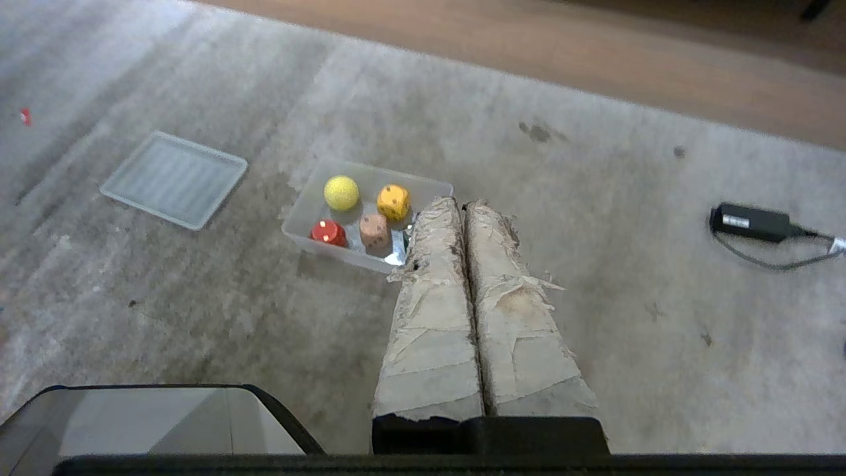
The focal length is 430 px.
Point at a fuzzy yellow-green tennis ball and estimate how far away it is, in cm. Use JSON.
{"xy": [342, 189], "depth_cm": 79.9}
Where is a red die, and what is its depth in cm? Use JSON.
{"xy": [327, 232], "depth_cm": 76.1}
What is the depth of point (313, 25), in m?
1.144
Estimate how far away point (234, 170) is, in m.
0.909
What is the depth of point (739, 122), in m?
0.888
